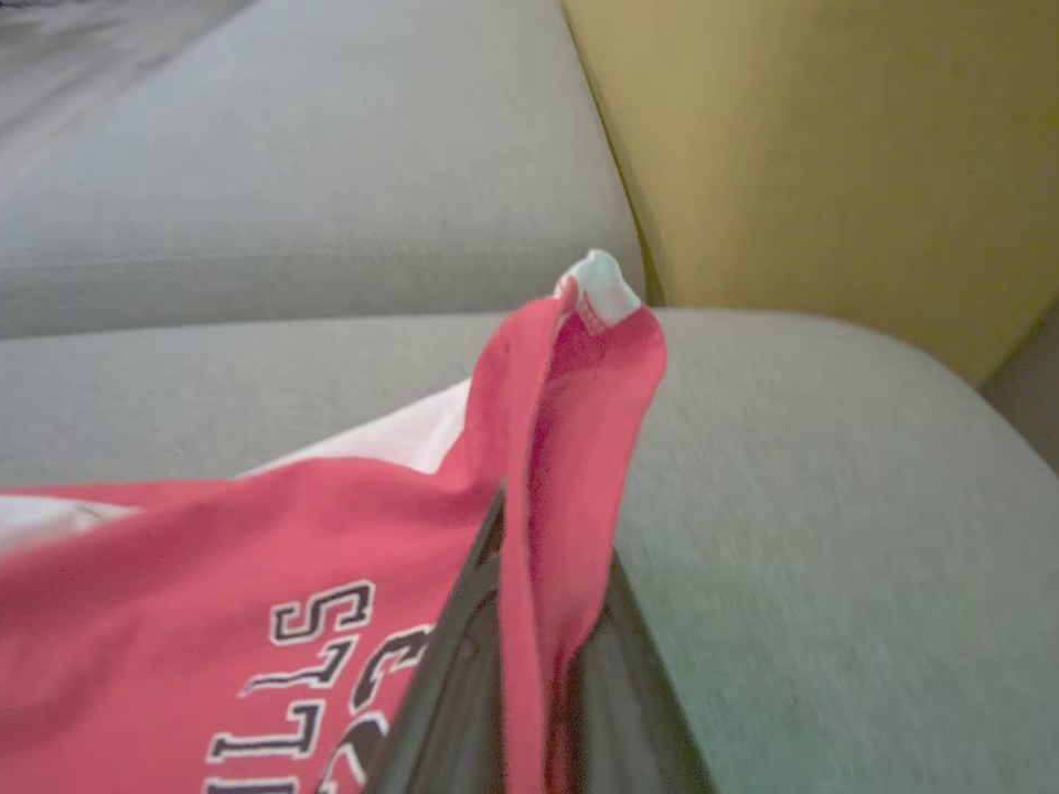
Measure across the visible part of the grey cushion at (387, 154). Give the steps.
True span ≈ 50.6 cm
Edge pixels: (34, 174), (606, 142)
Apparent span = √((606 − 34)² + (174 − 142)²) = 573 px
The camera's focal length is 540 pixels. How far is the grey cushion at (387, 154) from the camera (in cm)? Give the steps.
Depth = focal length × true span / apparent span = 540 × 50.6 / 573 = 47.7 cm
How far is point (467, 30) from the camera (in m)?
0.727
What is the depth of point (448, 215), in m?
0.409
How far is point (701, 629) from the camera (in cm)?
17.3
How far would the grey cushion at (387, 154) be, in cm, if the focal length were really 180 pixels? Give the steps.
Depth = focal length × true span / apparent span = 180 × 50.6 / 573 = 15.9 cm
